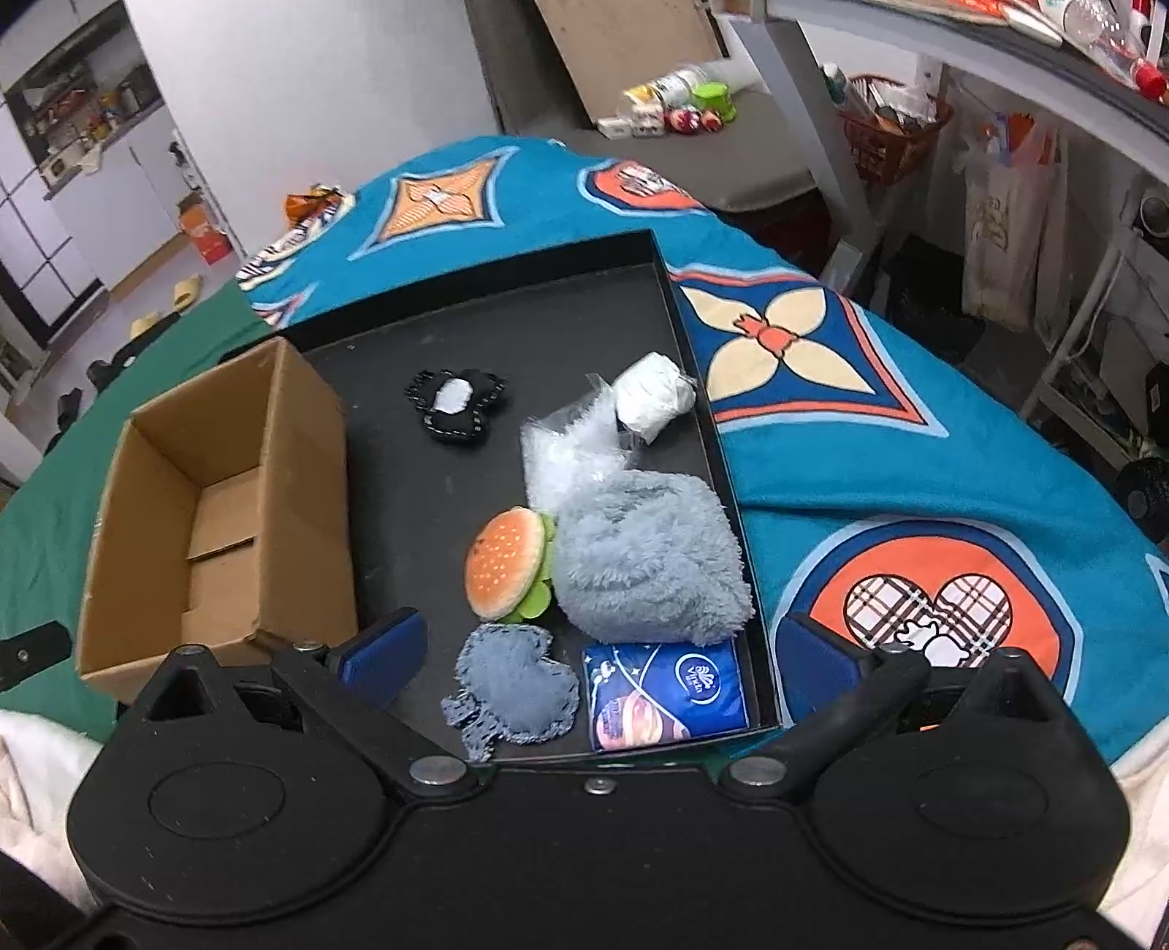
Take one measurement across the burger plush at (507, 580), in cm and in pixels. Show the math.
Physical size ≈ 5.6 cm
Opposite edges: (506, 622), (511, 509)
Size in the image = √((511 − 506)² + (622 − 509)²) = 113 px
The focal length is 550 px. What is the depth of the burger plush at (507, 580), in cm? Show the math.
Distance from the camera = focal length × physical size / size in the image = 550 × 5.6 / 113 = 27.3 cm
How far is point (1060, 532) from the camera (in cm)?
23.2
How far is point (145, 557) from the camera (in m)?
0.265
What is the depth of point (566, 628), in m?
0.265
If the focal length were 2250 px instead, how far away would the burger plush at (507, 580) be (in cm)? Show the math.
Distance from the camera = focal length × physical size / size in the image = 2250 × 5.6 / 113 = 111.5 cm
